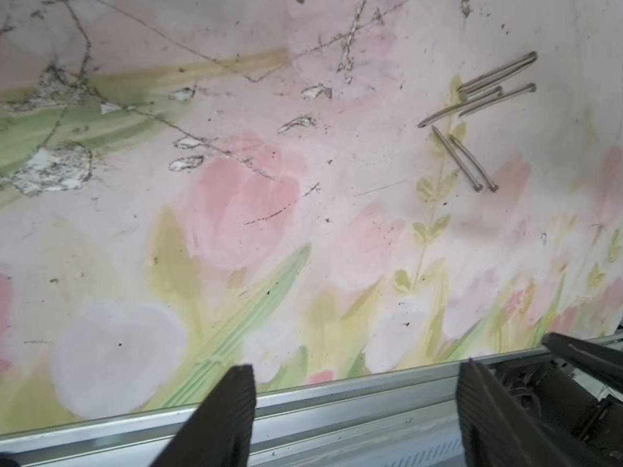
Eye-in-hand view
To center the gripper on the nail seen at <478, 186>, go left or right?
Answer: The answer is right.
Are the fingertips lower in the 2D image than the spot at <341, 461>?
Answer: No.
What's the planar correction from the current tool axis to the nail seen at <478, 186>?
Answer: Move the gripper 9.8 cm to the right and 4.5 cm down.
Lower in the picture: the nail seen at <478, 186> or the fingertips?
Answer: In the picture, the fingertips appear lower than the nail seen at <478, 186>.
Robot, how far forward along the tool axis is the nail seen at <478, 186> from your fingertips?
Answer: About 19.3 cm along the axis.
